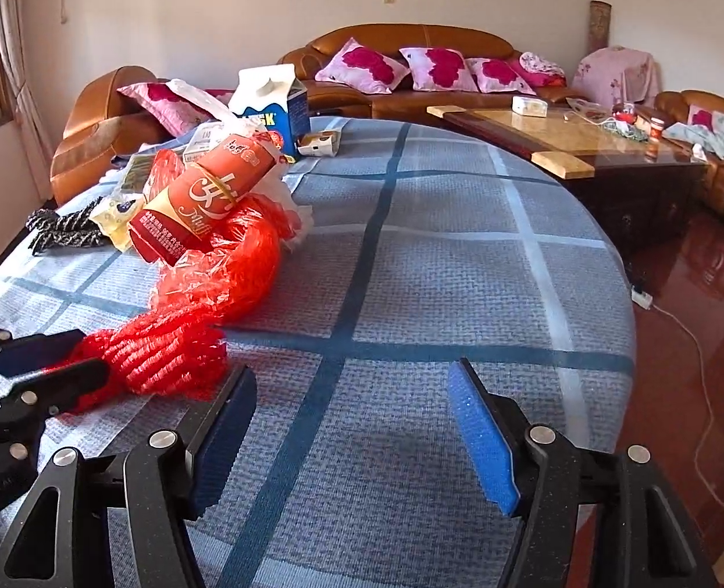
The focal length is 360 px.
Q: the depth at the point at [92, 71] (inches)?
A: 63.3 in
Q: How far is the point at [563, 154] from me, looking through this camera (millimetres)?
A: 846 mm
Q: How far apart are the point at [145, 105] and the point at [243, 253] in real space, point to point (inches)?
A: 59.5 in
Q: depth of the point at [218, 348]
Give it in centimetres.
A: 13.8 cm
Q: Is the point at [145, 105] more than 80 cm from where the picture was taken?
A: yes
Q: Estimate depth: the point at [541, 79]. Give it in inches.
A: 80.0 in
